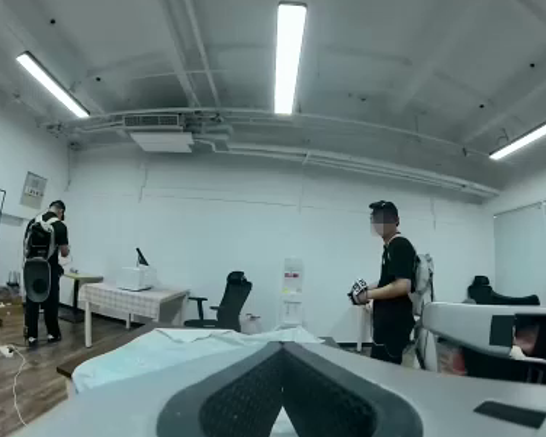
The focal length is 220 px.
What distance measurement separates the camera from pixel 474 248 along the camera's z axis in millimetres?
3314

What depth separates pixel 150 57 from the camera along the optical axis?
212.8 cm

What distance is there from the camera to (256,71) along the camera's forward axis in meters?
2.559

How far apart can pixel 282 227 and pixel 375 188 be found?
1711 mm

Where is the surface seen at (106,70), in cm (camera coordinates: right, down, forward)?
(-215.7, -196.5, 218.5)

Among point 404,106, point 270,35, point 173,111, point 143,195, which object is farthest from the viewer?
point 143,195

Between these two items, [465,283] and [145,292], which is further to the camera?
[465,283]

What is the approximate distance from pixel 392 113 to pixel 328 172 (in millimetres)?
1463

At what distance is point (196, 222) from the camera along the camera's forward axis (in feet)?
10.584

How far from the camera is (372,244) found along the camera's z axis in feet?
10.642

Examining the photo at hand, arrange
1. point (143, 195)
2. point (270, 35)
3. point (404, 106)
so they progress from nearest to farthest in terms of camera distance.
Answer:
point (270, 35)
point (404, 106)
point (143, 195)

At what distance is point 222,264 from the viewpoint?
10.161 feet

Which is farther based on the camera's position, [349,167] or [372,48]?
[349,167]

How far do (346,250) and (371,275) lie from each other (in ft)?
1.837

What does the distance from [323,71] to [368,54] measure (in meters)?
0.631

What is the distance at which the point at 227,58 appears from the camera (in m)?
2.363

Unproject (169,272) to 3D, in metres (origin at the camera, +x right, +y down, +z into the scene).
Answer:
(-1.556, 0.788, 3.043)

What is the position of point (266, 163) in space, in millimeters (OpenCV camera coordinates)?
(-106, -889, 3480)

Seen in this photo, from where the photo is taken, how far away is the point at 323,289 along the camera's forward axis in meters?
3.066

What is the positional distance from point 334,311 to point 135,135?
3.880m

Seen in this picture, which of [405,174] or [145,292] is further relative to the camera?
[405,174]

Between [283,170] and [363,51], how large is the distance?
201.1cm

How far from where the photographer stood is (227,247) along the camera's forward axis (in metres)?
3.156
